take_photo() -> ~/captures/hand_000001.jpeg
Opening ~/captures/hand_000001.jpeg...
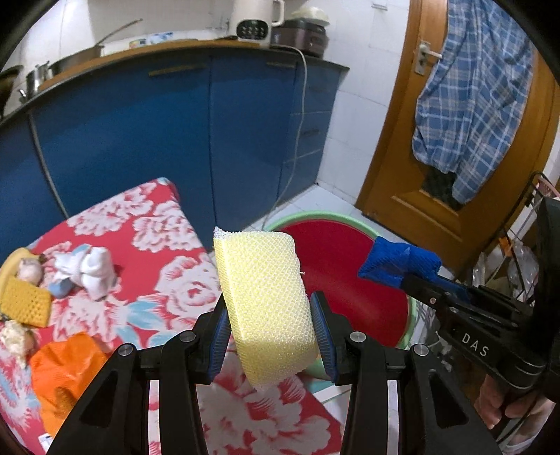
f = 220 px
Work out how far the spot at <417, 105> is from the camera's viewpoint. 0.638 m
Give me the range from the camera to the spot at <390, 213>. 1.064 m
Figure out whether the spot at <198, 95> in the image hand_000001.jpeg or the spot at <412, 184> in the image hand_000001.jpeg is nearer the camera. The spot at <198, 95> in the image hand_000001.jpeg
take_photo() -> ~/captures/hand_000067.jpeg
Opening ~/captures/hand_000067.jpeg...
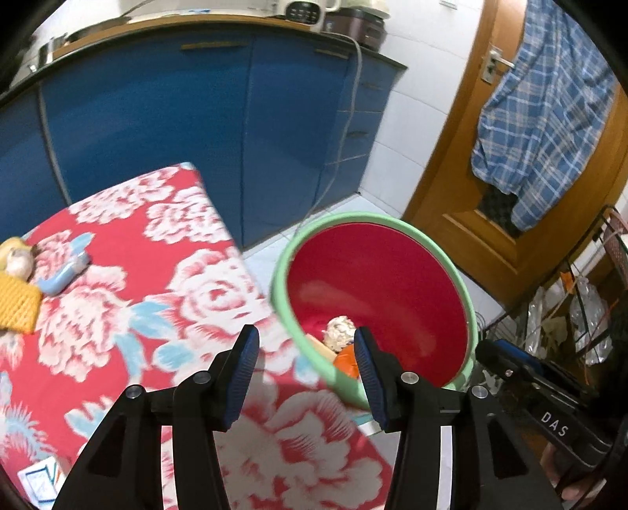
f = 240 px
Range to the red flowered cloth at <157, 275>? 0.186 m
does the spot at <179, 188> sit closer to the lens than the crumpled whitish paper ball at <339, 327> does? Yes
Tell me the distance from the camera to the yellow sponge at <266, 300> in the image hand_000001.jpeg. 0.106 m
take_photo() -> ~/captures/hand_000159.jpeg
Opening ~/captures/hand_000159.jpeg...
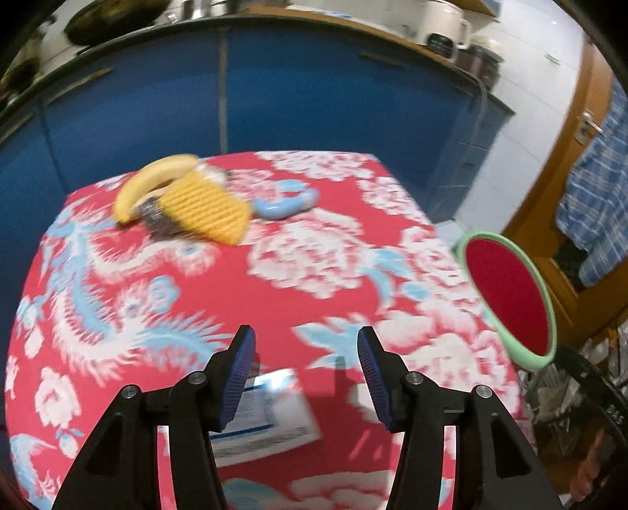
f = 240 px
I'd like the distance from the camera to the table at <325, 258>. 0.229 m
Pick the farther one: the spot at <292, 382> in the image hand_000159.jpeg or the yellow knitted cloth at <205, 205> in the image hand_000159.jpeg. The yellow knitted cloth at <205, 205> in the image hand_000159.jpeg
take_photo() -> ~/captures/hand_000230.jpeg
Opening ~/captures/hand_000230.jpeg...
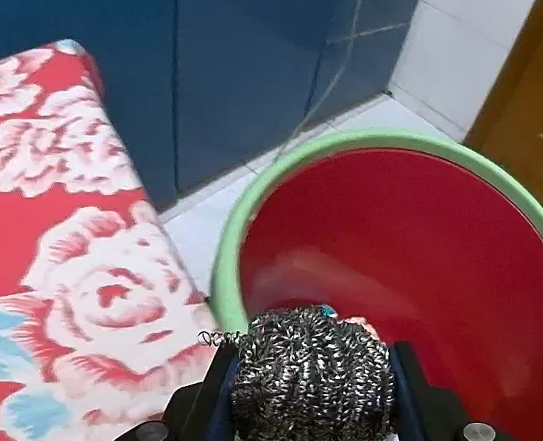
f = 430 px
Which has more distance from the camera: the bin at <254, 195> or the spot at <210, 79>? The spot at <210, 79>
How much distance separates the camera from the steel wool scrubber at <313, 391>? 0.093 m
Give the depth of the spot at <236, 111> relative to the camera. 0.848 m
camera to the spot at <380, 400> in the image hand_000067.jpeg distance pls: 0.074 m
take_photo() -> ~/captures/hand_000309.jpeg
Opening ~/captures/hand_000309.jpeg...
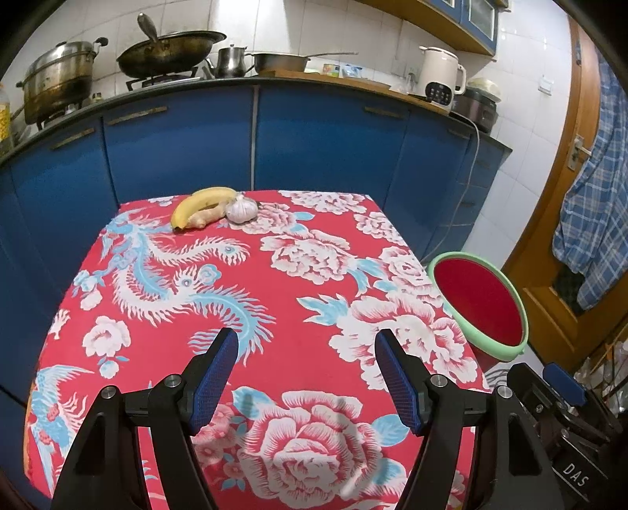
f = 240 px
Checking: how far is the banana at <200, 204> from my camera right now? 0.387 m
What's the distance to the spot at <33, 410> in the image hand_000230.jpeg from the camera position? 0.138 m
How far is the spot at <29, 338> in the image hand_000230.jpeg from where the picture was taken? 0.157 m
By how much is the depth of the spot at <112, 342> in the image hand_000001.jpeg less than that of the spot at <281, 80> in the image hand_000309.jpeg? 0.272 m
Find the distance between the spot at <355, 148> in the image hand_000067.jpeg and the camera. 1.002 m
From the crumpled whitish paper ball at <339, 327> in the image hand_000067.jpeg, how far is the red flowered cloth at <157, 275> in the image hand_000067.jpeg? 0.329 m
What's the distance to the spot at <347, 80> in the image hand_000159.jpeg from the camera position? 0.427 m
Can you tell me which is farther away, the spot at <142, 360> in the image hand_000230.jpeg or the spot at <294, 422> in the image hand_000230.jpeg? The spot at <142, 360> in the image hand_000230.jpeg
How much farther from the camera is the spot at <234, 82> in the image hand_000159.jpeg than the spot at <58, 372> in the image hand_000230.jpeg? 0.196 m
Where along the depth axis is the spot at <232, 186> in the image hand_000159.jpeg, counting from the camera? 0.287 m
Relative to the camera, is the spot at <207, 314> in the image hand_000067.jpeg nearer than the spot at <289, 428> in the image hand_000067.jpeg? No
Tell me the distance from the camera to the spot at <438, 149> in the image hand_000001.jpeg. 0.687 m
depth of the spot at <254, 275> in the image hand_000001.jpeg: 0.111 m
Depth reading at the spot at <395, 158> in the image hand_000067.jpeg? 1.065 m
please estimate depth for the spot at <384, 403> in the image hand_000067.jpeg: 0.070 m
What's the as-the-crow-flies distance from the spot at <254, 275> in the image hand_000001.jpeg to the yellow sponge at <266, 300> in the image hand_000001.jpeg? 0.015 m
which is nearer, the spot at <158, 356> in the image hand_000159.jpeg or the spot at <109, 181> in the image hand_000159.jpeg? The spot at <158, 356> in the image hand_000159.jpeg
